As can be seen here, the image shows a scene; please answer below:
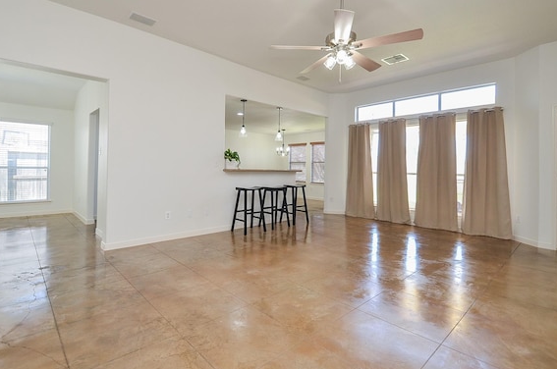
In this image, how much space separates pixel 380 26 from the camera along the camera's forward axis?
3.57 meters

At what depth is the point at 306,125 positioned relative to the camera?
9.22 metres

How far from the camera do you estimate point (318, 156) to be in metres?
10.3

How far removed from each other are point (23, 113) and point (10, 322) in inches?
239

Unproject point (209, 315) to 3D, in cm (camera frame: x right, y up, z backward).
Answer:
(-53, -100, -209)

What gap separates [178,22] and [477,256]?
5.04 m

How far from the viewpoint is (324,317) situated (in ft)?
6.89

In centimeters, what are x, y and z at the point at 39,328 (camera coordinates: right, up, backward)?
(-165, -99, -186)

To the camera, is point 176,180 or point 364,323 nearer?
point 364,323

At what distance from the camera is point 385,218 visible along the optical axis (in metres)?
6.13

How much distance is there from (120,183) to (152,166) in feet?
1.59

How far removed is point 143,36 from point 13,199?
5.12 meters

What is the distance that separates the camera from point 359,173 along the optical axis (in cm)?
656

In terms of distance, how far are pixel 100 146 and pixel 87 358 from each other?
10.5 feet

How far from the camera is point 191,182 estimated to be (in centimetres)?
434

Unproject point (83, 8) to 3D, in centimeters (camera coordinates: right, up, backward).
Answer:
(-237, 215, -316)

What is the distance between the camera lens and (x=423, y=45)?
4198 millimetres

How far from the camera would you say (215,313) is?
6.95 ft

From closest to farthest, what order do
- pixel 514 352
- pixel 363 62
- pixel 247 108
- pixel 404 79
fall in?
1. pixel 514 352
2. pixel 363 62
3. pixel 404 79
4. pixel 247 108

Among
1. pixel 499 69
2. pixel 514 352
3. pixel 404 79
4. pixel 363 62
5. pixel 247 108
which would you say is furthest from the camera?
pixel 247 108

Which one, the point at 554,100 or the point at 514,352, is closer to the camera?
the point at 514,352

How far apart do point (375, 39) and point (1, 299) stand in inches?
160

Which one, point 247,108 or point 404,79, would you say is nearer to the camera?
point 404,79
